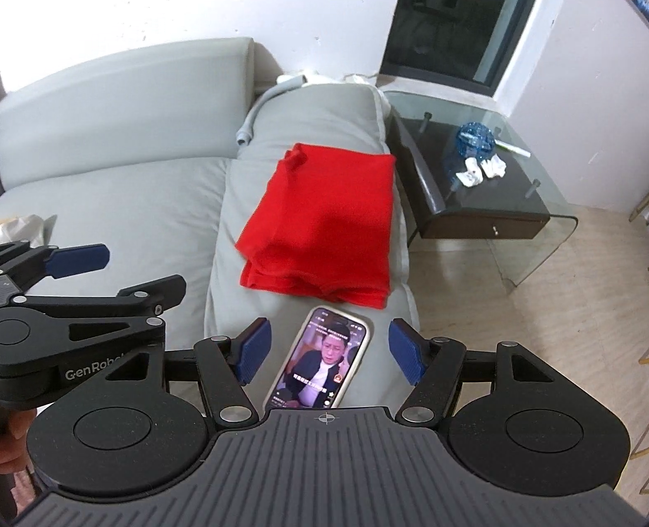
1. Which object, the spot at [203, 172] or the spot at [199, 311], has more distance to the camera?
the spot at [203, 172]
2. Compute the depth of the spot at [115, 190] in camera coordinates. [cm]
58.0 centimetres
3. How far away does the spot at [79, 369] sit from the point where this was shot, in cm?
7.9 centimetres
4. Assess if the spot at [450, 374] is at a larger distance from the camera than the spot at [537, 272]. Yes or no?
no
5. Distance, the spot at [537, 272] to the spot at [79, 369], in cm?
141.8 centimetres
